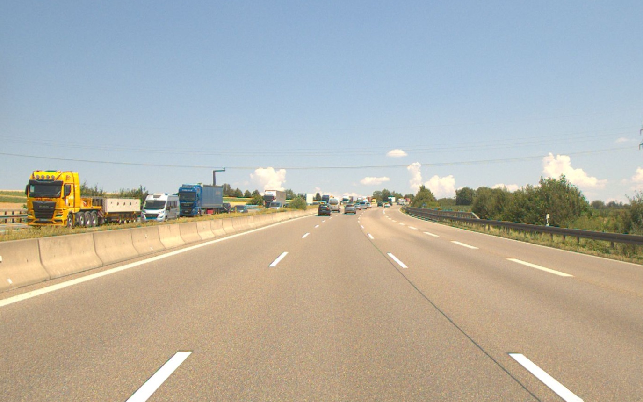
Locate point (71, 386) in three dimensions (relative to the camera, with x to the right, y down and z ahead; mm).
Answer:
(-2120, 1502, 6475)

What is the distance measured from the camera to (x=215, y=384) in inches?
262

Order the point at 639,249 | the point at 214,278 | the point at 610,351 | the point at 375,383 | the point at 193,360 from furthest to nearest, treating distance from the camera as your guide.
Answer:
the point at 639,249
the point at 214,278
the point at 610,351
the point at 193,360
the point at 375,383

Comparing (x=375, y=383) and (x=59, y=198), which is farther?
(x=59, y=198)

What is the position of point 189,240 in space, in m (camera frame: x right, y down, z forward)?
(-5.27, 1.51, 30.27)

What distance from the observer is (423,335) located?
9.28m

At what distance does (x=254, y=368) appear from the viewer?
7.33m

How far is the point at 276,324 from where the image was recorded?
10.0 m

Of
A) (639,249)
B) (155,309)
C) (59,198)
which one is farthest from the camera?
(59,198)

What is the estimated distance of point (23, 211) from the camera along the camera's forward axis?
62.6 metres

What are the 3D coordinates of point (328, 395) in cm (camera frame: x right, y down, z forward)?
(6, 155, 629)

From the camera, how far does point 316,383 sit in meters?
6.69

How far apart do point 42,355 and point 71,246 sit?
9649 millimetres

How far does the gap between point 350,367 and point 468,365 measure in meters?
1.19

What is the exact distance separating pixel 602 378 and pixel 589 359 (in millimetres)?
776

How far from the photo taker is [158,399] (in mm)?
6185

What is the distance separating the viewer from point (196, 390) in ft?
21.0

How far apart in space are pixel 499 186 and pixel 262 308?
5564 cm

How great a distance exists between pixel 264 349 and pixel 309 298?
15.6ft

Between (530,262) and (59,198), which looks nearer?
(530,262)

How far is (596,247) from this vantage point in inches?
1095

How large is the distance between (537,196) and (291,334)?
45.0 metres
